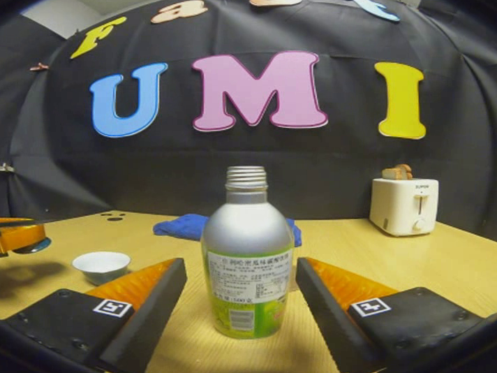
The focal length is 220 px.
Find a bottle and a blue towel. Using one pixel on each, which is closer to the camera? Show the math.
Bottle: pixel (248, 242), depth ≈ 13.7 cm
Blue towel: pixel (186, 226), depth ≈ 55.2 cm
Comparison: 13.7 < 55.2
Closer: bottle
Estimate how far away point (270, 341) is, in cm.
16.6
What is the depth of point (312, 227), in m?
0.582
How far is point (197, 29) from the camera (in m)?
0.558
